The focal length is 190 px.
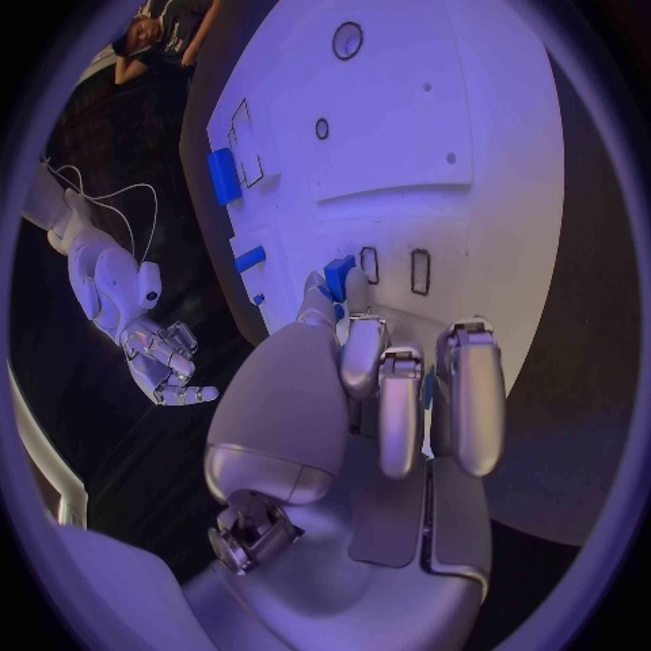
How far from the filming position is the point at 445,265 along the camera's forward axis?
0.090 meters

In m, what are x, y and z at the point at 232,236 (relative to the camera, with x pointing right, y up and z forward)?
(-0.181, 0.132, 0.303)

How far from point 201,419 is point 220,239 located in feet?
2.101

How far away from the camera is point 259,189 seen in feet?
0.594

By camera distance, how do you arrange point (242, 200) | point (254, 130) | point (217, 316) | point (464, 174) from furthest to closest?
point (217, 316) → point (242, 200) → point (254, 130) → point (464, 174)

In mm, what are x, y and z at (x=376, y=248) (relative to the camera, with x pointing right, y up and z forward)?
(31, 40, 116)

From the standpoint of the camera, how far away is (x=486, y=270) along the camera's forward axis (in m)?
0.078

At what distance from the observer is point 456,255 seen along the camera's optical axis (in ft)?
0.277

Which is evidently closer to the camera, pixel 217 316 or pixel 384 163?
pixel 384 163

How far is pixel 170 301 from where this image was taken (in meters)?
0.811

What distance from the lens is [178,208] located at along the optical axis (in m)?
0.695

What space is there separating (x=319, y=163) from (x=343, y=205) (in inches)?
1.21

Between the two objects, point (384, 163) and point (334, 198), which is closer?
point (384, 163)

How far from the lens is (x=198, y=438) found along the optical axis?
1.909 feet

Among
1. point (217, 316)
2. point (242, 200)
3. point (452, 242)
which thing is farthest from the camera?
point (217, 316)

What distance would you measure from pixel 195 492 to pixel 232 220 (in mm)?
692

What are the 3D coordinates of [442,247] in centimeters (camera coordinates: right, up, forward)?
(6.3, 3.4, 8.7)

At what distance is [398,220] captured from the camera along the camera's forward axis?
98 mm

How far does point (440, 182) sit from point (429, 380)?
112 millimetres

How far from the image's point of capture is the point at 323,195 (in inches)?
4.87

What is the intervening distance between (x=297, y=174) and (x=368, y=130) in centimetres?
7.6

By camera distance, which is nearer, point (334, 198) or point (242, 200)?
point (334, 198)

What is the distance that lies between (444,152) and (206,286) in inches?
47.29
